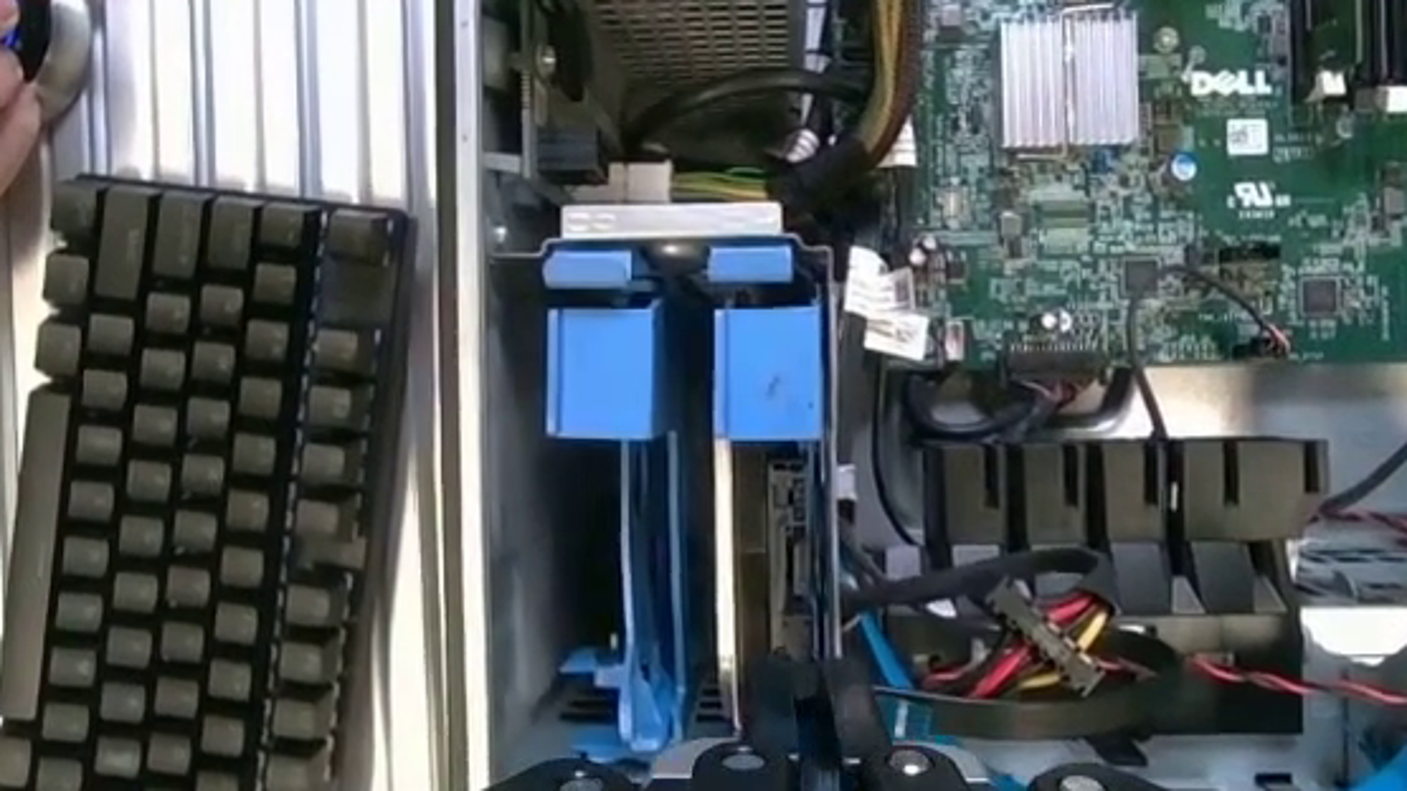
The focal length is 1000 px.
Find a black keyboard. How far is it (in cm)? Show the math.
Pixel: (211, 444)
Edge pixels: (7, 574), (355, 614)
Size in pixels = √((355 − 7)² + (614 − 574)²) = 350 px
Actual size ≈ 12.1 cm
Distance = focal length × actual size / size in pixels = 1000 × 12.1 / 350 = 34.6 cm
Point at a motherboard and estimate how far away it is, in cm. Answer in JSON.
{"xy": [1225, 46], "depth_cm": 33.0}
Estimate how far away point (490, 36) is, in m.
0.202
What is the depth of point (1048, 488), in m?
0.259
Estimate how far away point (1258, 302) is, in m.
0.330
